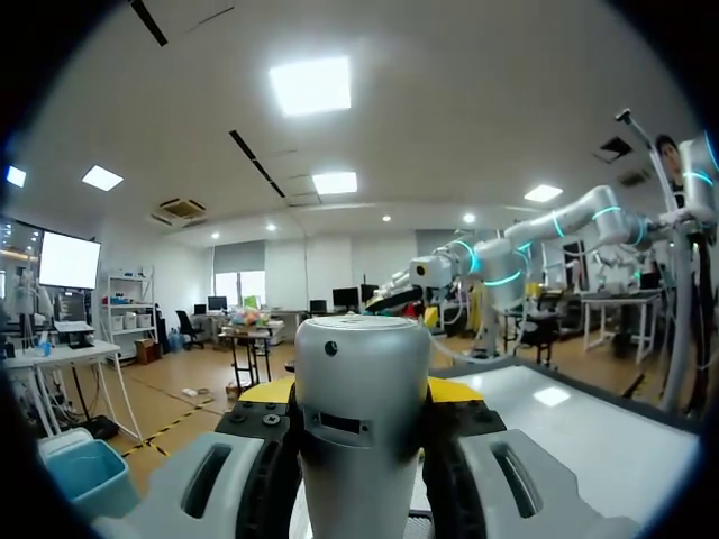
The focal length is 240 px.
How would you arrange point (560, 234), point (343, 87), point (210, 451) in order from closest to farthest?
point (210, 451) < point (560, 234) < point (343, 87)

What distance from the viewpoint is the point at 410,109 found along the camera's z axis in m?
1.769

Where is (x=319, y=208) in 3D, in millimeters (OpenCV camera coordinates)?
(-779, -1196, 3904)

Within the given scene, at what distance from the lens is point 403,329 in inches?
3.10

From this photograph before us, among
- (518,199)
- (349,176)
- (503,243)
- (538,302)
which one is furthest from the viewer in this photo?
(518,199)

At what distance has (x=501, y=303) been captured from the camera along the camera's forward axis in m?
0.530

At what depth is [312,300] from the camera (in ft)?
15.300

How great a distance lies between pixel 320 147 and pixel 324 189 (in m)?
1.025

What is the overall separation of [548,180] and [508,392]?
4.051 meters

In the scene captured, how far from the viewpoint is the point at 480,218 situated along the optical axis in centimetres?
477.4

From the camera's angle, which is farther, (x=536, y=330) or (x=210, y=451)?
(x=536, y=330)

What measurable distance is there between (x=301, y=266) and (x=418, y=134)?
3.746 meters

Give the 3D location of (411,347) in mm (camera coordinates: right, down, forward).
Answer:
(16, 23, 76)

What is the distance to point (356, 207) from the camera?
3958 millimetres

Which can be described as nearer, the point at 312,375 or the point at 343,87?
the point at 312,375

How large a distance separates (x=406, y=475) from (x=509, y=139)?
10.082ft

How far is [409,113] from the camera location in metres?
1.833

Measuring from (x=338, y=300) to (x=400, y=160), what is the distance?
3030mm

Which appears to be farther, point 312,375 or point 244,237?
point 244,237

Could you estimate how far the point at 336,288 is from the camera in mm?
5110

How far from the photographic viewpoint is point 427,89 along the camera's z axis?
1.485m

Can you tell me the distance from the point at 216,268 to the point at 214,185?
2.880 metres

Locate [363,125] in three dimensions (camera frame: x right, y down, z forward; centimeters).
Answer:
(-1.7, -151.0, 199.9)
